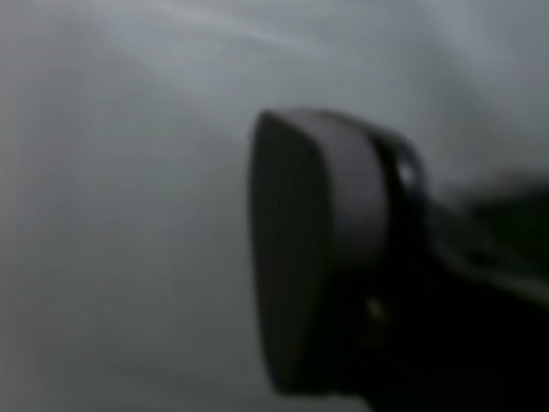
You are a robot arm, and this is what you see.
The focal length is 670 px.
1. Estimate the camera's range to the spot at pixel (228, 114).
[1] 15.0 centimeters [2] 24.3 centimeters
2
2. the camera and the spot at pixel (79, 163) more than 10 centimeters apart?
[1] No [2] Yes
2
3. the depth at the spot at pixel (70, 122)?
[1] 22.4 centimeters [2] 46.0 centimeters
1
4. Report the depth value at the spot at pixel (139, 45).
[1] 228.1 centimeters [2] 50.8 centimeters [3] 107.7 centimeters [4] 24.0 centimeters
4
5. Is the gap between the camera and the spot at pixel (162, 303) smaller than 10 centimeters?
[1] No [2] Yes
1
